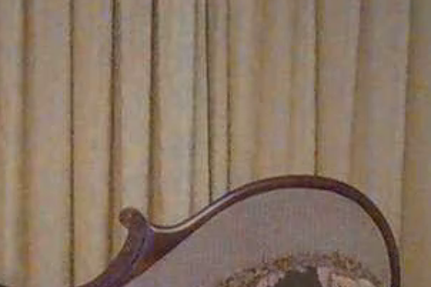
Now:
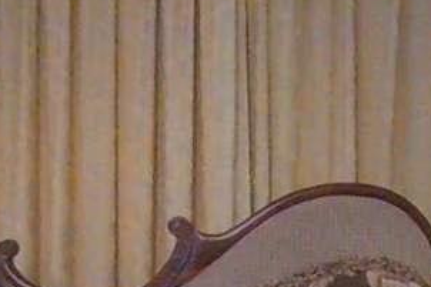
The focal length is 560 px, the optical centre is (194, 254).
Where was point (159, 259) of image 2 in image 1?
[113, 250]
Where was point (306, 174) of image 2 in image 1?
[264, 165]
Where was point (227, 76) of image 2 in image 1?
[186, 62]
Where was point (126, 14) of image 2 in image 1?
out of view
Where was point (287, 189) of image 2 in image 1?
[245, 180]
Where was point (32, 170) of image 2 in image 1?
out of view
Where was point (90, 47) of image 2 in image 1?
[44, 29]
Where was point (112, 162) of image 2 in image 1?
[67, 148]
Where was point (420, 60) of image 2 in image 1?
[381, 50]
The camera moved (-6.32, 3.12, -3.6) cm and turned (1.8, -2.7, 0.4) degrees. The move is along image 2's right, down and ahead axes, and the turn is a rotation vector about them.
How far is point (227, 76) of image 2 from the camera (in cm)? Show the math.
Same point in image 1: (186, 62)
Lens distortion: small
With the camera's turn undone = (186, 62) rotated by (-1.8, 2.7, -0.4) degrees = (211, 81)
Parallax in x = 211 − 227 = -16 px
Pixels from centre = 211 − 194 = 17 px
Depth = (focal length × move right − pixels from centre × move ahead) ÷ parallax = (560 × (-6.32) − 17 × (-3.6)) ÷ (-16) = (-3539.2 − (-61.2)) ÷ (-16) = -3478 ÷ (-16) = 217.4 cm
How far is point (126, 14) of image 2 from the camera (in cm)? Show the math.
Same point in image 1: out of view, so can't triangulate
Estimated depth ≈ 222.2 cm
